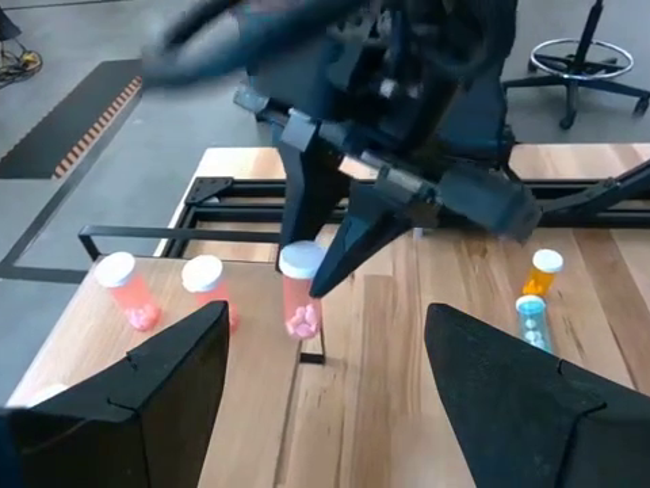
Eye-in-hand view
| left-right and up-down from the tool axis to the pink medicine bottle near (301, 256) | left by 0.01 metres, then down by 0.04 metres |
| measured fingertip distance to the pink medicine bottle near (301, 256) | 0.14 metres |
